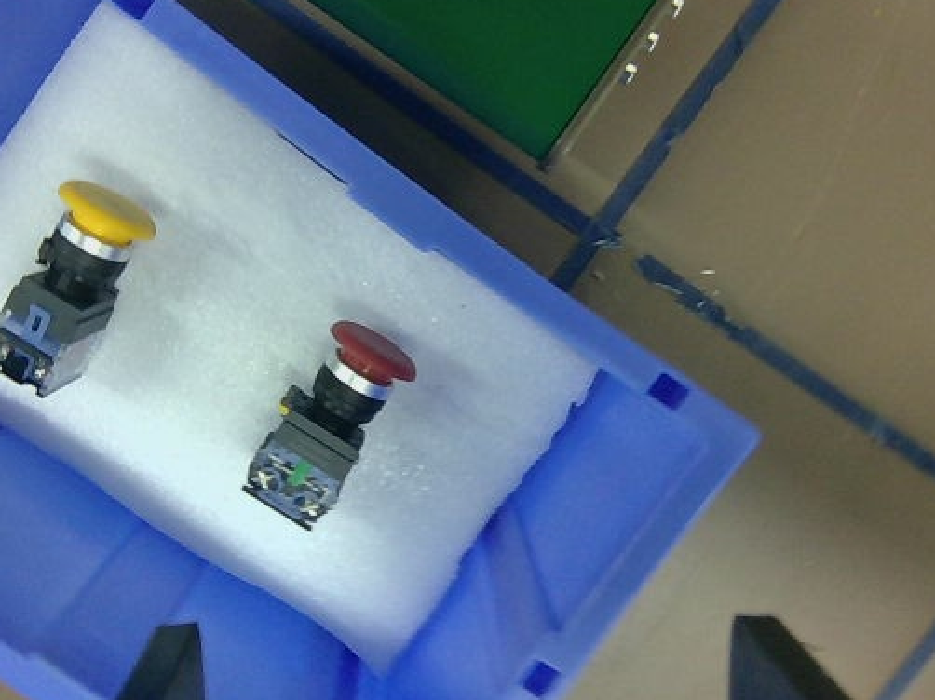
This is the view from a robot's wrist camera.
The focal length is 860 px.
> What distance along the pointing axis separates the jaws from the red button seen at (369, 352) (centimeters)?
Around 18.2cm
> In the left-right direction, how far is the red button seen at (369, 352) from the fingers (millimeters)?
22mm left
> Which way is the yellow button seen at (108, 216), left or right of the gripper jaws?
Left
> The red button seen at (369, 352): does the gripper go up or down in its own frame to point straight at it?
Up
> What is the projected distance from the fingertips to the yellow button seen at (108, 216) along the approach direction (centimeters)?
Around 17.0cm
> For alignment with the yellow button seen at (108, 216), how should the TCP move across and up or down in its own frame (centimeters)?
11.8cm left, then 8.3cm up
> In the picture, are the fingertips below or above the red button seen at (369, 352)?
Below
